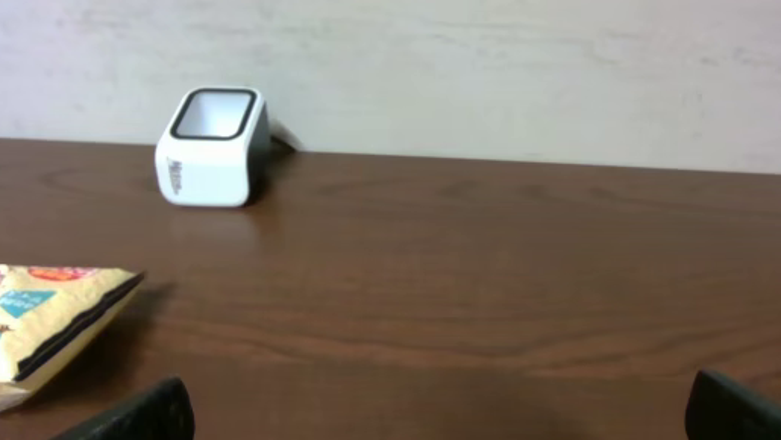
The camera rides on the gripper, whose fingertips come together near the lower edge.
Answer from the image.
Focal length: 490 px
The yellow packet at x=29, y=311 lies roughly 0.272m from the fingertips.
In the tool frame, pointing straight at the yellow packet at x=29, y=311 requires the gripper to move down.
